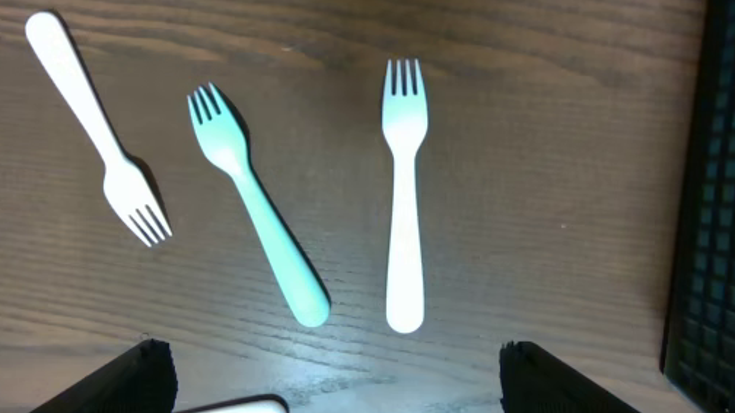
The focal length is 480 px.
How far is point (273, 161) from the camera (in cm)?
28.7
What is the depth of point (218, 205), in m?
0.290
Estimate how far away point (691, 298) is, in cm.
25.4
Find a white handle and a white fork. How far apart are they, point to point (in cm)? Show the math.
White handle: pixel (47, 37), depth ≈ 29.0 cm
White fork: pixel (129, 193), depth ≈ 28.5 cm
Gap in the image plane ≈ 11.0 cm
Depth gap = 29.0 - 28.5 = 0.5 cm
Straight-line distance = √(gap in the image plane² + depth gap²) = √(11.0² + 0.5²) = 11.0 cm
